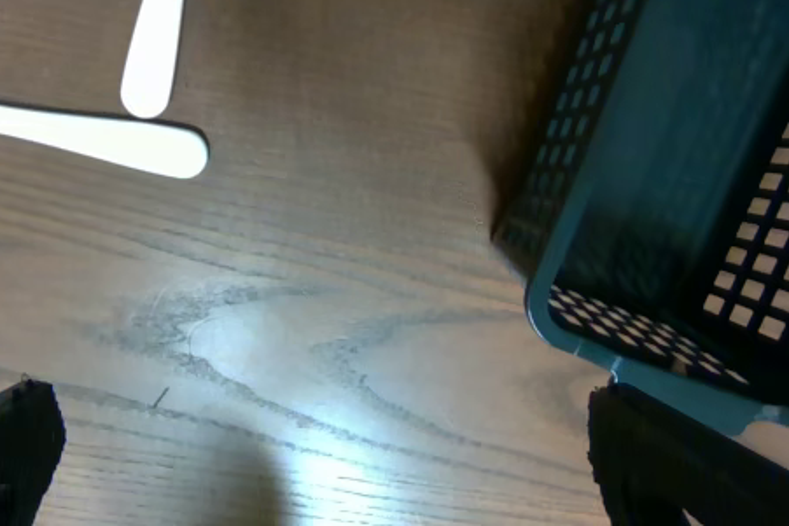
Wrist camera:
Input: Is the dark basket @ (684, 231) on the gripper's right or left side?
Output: right
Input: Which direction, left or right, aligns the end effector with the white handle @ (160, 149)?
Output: left
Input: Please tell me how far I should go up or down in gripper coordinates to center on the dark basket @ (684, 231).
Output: 60 mm down
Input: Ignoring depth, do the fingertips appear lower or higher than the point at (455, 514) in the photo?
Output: higher
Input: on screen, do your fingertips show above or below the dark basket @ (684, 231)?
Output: below
